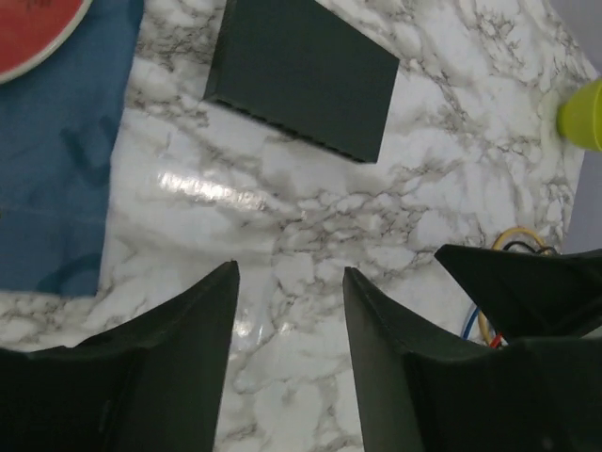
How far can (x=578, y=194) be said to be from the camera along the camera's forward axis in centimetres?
67.9

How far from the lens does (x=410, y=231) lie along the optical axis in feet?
1.342

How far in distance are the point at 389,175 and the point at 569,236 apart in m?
0.509

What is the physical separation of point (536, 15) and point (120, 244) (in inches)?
24.11

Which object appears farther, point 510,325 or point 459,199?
point 459,199

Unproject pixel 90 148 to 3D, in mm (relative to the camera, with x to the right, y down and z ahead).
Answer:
(-125, -48, 215)

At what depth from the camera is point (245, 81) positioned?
25.3cm

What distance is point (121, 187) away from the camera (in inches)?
9.46

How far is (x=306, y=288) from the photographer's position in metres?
0.336

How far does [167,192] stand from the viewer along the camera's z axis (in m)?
0.257

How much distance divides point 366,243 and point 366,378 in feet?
0.944

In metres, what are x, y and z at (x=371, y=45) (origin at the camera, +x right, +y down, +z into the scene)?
(0.058, -0.159, 0.314)

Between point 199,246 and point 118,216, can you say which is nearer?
point 118,216

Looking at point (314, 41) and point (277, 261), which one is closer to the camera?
point (314, 41)

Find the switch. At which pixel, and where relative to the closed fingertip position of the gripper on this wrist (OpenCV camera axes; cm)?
(301,76), offset (0.5, -13.5, 13.0)

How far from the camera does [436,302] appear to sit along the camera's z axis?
17.85 inches

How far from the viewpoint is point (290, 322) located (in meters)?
0.330

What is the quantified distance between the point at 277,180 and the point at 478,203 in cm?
30.7
